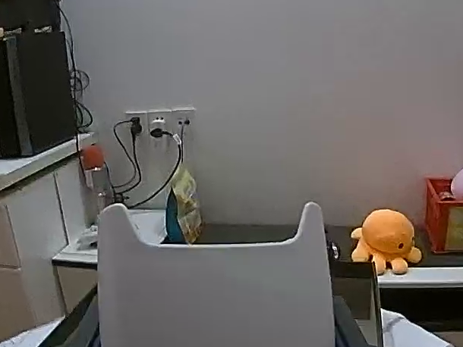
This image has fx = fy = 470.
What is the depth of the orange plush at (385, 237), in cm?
122.6
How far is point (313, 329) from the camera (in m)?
0.09
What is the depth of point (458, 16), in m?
1.19
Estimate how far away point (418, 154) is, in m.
1.35
